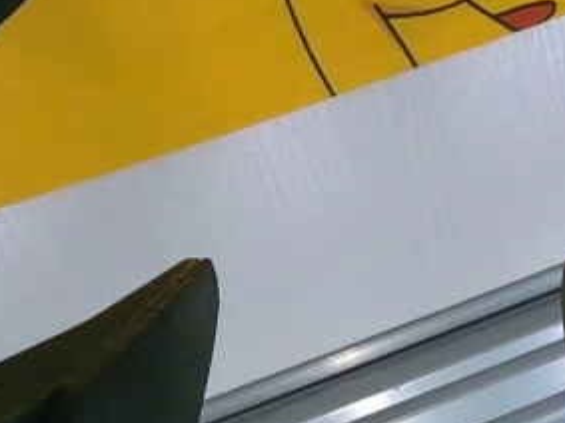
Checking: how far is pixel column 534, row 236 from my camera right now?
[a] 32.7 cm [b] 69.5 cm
a
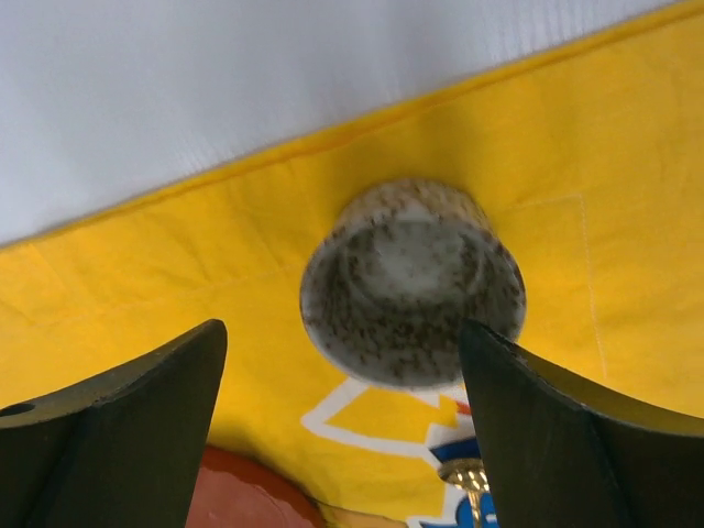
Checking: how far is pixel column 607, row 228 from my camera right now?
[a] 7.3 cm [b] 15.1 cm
b
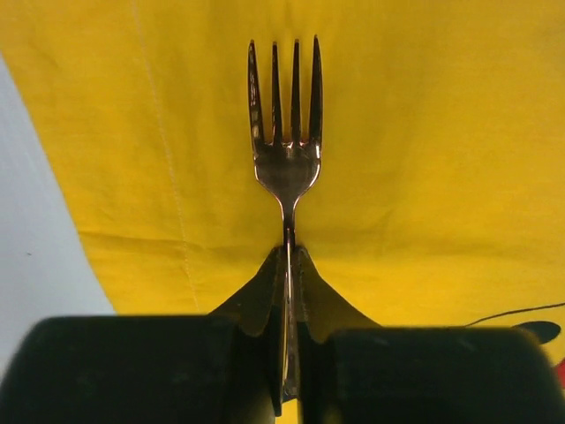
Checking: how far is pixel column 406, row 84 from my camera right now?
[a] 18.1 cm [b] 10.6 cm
b
